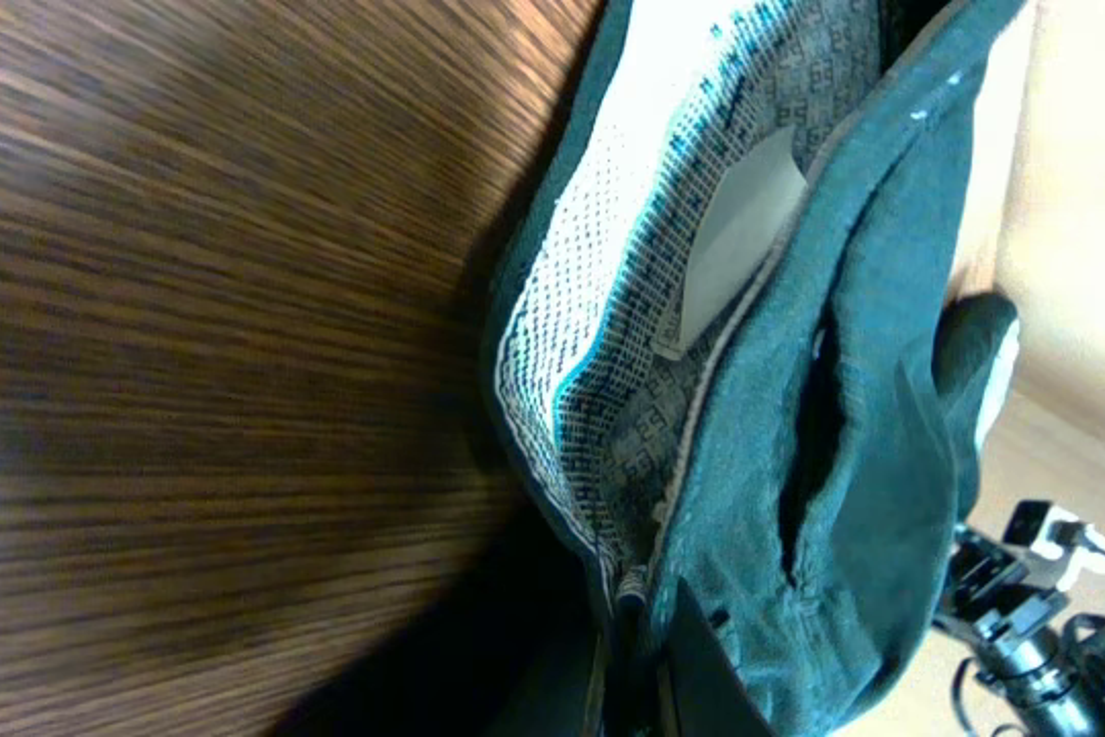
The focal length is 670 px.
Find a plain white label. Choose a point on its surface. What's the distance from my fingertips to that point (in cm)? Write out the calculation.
Where the fingertips would meet: at (631, 604), depth ≈ 9.5 cm
Plain white label: at (743, 222), depth ≈ 12.6 cm
Forward = object depth - fingertip depth = 12.6 - 9.5 = 3.1 cm
Right of the fingertips ≈ 2.1 cm
Down from the fingertips ≈ -6.2 cm
Total distance = √(forward² + right² + down²) = √(3.1² + 2.1² + (-6.2)²) = 7.2 cm
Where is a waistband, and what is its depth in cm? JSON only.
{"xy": [592, 355], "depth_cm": 11.0}
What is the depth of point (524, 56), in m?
0.09
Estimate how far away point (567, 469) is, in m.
0.11
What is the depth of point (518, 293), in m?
0.10
